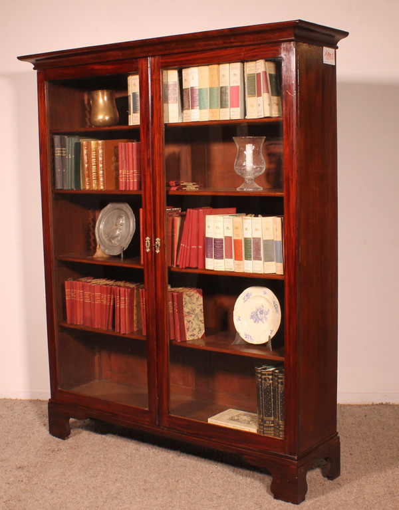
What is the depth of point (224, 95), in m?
2.582
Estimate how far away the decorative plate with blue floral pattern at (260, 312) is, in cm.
267.8
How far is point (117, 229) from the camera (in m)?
3.055
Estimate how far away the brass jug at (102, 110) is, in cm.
295.3
